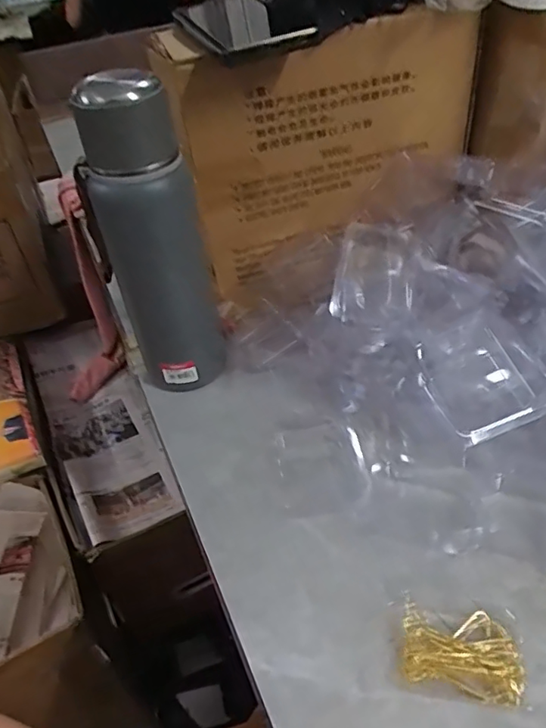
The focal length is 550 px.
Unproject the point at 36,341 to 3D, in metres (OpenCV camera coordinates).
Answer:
(-0.479, -0.045, 1.113)

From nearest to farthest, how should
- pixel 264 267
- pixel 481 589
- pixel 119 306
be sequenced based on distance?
1. pixel 481 589
2. pixel 264 267
3. pixel 119 306

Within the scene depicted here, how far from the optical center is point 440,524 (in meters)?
0.422

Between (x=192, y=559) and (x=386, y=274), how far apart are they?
67.3 centimetres

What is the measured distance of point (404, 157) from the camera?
1.785ft

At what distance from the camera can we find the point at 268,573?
40.8cm

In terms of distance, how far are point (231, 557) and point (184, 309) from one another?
0.752 feet

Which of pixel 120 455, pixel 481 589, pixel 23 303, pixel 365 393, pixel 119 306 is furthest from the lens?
pixel 23 303

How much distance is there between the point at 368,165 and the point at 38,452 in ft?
2.252

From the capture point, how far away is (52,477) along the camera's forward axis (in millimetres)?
919

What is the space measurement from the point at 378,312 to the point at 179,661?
82.9 centimetres

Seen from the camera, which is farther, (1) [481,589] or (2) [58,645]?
(2) [58,645]

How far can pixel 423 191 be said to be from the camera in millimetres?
566

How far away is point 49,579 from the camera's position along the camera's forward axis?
3.466ft

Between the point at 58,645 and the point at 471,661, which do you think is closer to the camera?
the point at 471,661

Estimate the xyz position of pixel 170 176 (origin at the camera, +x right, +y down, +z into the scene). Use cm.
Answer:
(-7.8, -14.2, 41.8)

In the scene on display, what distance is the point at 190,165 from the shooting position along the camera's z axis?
463 mm

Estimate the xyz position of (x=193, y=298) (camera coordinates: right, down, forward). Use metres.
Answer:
(-0.075, -0.061, 0.513)

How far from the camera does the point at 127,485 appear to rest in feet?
3.044

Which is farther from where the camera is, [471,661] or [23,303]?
[23,303]

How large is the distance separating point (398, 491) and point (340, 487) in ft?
0.154

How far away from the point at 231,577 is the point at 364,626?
0.102 m

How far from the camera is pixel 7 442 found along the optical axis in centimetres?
90.8
